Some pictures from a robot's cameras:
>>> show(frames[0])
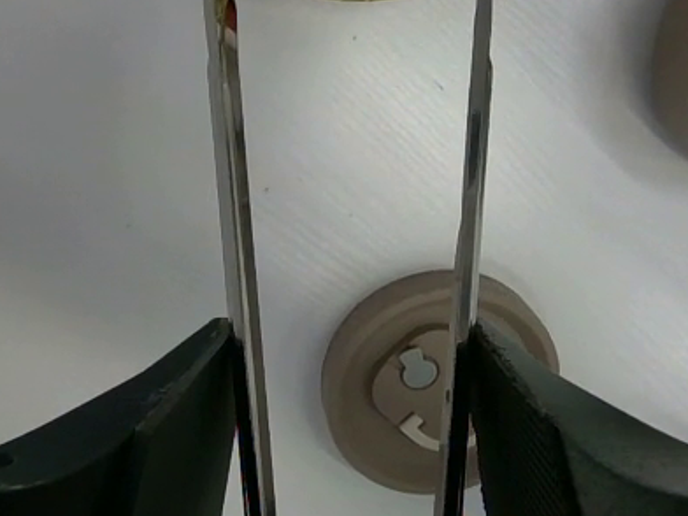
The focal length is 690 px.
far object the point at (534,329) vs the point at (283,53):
point at (534,329)
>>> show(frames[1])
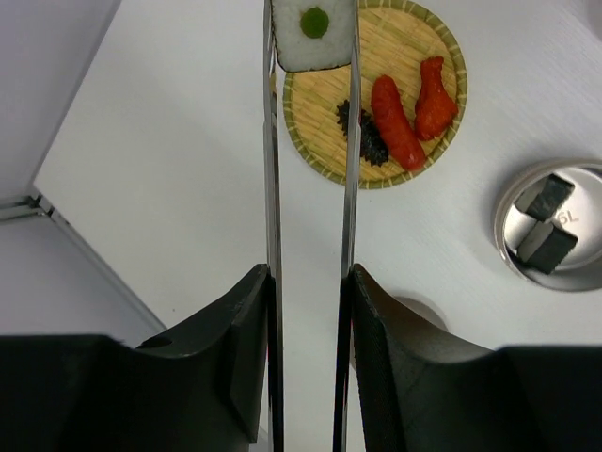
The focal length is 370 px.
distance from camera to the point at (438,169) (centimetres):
37.0
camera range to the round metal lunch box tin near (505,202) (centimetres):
31.9
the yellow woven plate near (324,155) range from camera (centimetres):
38.9
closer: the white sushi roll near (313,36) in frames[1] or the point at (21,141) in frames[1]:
white sushi roll near (313,36) in frames[1]
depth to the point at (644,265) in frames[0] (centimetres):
33.9
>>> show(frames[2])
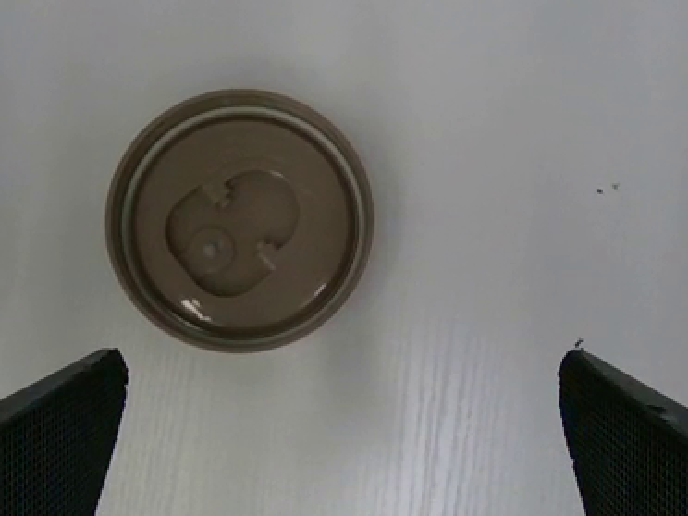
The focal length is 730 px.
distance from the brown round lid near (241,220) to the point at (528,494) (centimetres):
17.8
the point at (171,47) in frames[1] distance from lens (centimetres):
43.5
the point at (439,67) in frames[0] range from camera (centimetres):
28.9
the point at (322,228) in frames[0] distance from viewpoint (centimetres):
30.9
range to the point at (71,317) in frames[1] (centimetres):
52.7
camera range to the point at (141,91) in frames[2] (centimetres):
33.9
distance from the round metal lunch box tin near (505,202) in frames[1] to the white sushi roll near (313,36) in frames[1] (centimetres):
27.2
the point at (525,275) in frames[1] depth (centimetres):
31.8
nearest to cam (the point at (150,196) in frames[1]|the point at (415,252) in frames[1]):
point at (415,252) in frames[1]
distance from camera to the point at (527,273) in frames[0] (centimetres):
33.1
